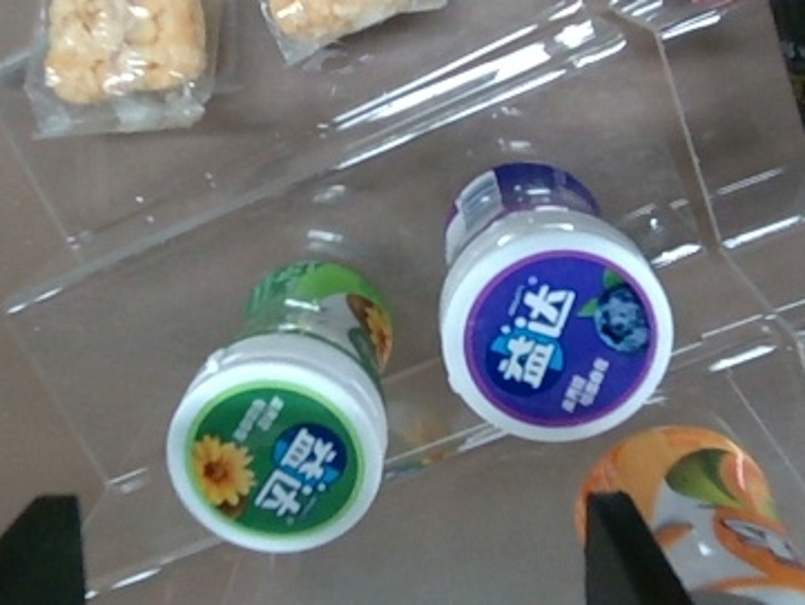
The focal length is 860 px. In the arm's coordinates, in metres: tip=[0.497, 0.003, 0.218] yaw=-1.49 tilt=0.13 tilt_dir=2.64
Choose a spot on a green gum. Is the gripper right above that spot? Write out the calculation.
Green gum: pixel (286, 431)
Where the gripper would land: (412, 207)
Offset right in the picture ≈ -0.022 m
Offset up in the picture ≈ -0.015 m
Picture right, in the arm's axes = (cos(yaw), sin(yaw)) = (cos(-1.49), sin(-1.49)) = (0.081, -0.997)
Picture up, in the arm's axes = (-sin(yaw), cos(yaw)) = (0.997, 0.081)
Move = offset right * picture right + offset up * picture up = -0.022 * (0.081, -0.997) + (-0.015) * (0.997, 0.081) = (-0.017, 0.021) m
New position = tip + move = (0.497, 0.003) + (-0.017, 0.021) = (0.480, 0.024) m
Distance to move = sqrt((-0.017)^2 + 0.021^2) = 0.027 m
Lined up (within 0.02 m)? 0.027 >= 0.02, so no
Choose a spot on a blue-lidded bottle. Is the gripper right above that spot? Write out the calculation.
Blue-lidded bottle: pixel (551, 311)
Where the gripper would land: (412, 207)
Offset right in the picture ≈ 0.042 m
Offset up in the picture ≈ 0.017 m, ignoring height (the point only appears below the landing spot because of the viewpoint)
Picture right, in the arm's axes = (cos(yaw), sin(yaw)) = (cos(-1.49), sin(-1.49)) = (0.081, -0.997)
Picture up, in the arm's axes = (-sin(yaw), cos(yaw)) = (0.997, 0.081)
Move = offset right * picture right + offset up * picture up = 0.042 * (0.081, -0.997) + 0.017 * (0.997, 0.081) = (0.020, -0.040) m
New position = tip + move = (0.497, 0.003) + (0.020, -0.040) = (0.517, -0.037) m
Distance to move = sqrt(0.020^2 + (-0.040)^2) = 0.045 m
Lined up (within 0.02 m)? 0.045 >= 0.02, so no
